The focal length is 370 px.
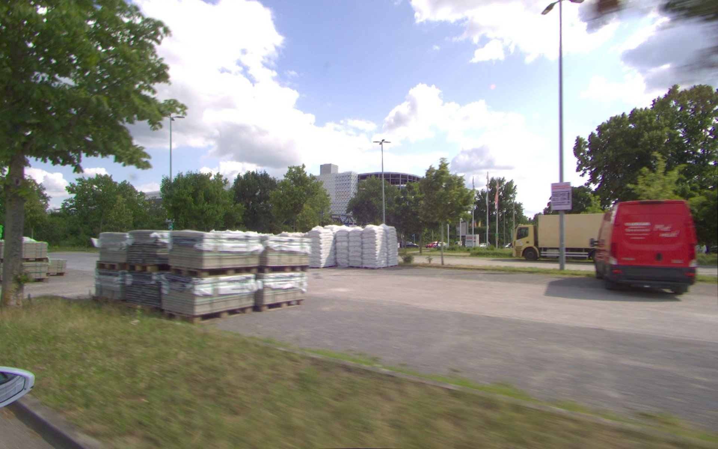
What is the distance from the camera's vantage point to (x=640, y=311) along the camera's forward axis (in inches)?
330

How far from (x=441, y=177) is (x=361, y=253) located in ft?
19.0

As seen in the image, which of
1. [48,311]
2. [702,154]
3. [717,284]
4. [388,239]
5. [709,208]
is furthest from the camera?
[702,154]

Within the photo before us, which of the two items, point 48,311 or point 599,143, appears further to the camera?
point 599,143

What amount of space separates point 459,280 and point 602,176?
48.5 m

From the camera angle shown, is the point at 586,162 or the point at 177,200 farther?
the point at 586,162

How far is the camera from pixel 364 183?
7213 cm

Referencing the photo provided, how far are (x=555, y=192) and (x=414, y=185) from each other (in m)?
22.9

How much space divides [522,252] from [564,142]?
15.1 metres

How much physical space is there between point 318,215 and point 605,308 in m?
18.5

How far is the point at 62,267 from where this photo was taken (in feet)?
43.0

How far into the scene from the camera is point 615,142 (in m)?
48.1

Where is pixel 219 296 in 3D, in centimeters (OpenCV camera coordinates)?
(-231, 104, 607)

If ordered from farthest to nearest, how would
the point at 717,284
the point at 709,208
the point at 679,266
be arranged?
the point at 709,208 > the point at 717,284 > the point at 679,266

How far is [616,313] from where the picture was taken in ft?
26.3

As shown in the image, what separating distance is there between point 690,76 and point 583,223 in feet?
99.6

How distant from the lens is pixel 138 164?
6484 mm

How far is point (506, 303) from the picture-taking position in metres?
8.99

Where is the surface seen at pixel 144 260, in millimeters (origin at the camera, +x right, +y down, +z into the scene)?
(-3851, 506, 6592)

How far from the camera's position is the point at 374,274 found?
16.0 meters

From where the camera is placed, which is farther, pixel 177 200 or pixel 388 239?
pixel 177 200

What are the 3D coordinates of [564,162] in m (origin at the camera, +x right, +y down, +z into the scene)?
(9.49, -3.06, 17.01)

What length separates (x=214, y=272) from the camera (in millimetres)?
6414
